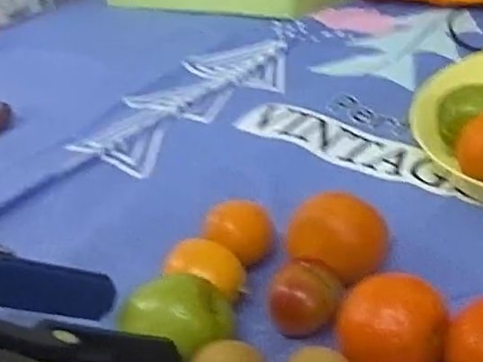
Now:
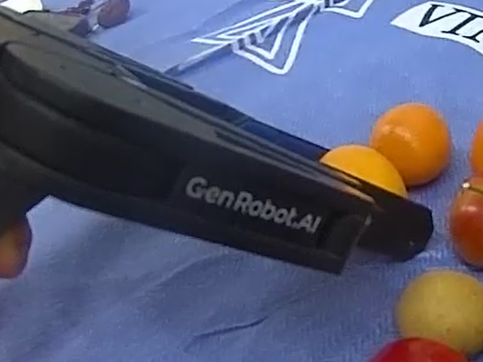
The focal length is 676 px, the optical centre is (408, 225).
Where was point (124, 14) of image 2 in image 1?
[8, 122]
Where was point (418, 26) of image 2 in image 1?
[256, 128]
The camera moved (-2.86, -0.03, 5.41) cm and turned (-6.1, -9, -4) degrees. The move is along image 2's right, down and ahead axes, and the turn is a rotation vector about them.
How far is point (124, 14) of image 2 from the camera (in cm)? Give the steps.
Match in image 1: (8, 122)
Lens distortion: too large to triangulate
Estimated depth ~ 41.8 cm
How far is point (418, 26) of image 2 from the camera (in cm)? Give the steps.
Match in image 1: (256, 128)
Lens distortion: too large to triangulate
Estimated depth ~ 35.3 cm
